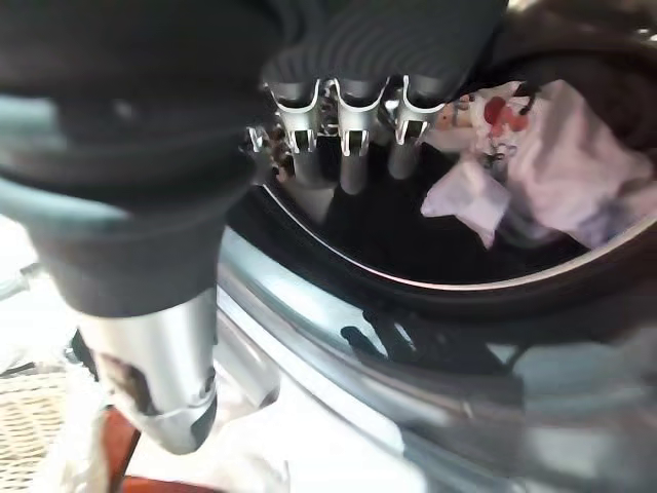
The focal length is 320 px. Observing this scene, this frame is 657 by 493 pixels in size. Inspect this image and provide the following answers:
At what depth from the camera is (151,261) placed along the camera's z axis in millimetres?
65

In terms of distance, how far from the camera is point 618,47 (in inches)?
9.04

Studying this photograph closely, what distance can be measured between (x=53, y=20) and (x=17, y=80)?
0.010 metres

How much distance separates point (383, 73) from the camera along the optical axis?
0.079 metres

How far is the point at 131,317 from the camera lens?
71 millimetres

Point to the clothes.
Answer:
(561, 169)

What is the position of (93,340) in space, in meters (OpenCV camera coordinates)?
(-0.050, 0.018, 0.075)

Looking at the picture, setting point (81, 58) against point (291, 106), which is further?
point (291, 106)

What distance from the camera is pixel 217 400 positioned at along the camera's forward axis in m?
0.094

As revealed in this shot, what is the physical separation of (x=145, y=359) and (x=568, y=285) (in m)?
0.246

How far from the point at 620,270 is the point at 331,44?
0.236 meters

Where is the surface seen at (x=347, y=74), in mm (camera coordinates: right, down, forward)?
(8, -46, 80)

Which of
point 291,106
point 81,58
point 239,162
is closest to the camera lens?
point 81,58

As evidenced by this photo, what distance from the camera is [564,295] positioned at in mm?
210

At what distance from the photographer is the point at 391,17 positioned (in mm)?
62

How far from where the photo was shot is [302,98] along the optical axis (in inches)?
5.12

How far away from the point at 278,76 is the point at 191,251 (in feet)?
0.164

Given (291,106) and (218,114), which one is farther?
(291,106)
